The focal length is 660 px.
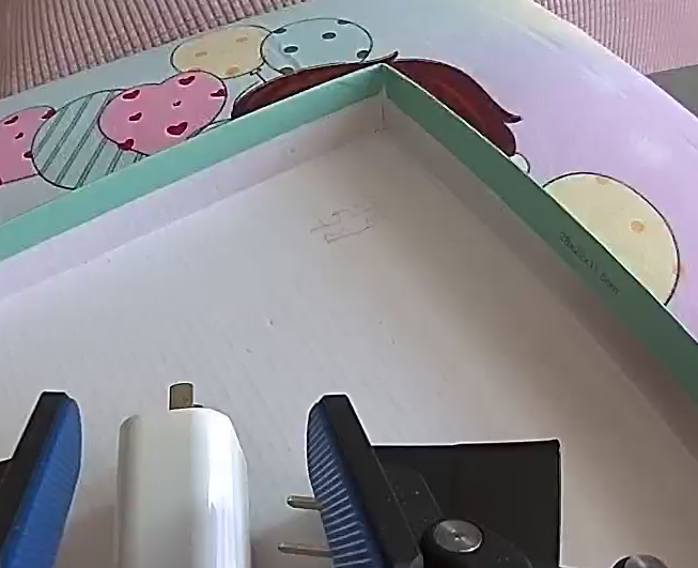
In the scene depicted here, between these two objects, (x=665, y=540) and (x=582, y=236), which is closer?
(x=665, y=540)

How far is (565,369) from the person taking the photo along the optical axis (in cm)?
19.4

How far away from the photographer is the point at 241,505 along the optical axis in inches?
5.63

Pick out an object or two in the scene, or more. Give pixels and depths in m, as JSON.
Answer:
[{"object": "black plug", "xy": [486, 494], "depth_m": 0.143}, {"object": "white charger plug", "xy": [184, 526], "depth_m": 0.128}]

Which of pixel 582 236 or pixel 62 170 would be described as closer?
pixel 582 236

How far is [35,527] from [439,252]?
169 millimetres

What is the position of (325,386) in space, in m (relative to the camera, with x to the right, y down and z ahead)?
(-0.006, 0.030, 0.195)

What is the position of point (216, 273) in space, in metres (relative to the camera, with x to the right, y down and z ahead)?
(-0.046, -0.004, 0.223)

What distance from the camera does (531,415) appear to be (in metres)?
0.186

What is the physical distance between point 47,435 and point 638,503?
153 mm

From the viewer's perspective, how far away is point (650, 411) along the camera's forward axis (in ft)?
0.601

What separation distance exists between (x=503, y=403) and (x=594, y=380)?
0.100ft

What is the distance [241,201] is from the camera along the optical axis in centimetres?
24.4

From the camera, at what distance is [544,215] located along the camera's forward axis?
0.669 ft

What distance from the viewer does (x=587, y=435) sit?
0.591 ft

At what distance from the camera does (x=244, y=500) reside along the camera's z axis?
5.76 inches

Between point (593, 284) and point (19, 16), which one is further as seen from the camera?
point (19, 16)

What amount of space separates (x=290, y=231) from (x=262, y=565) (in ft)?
0.387
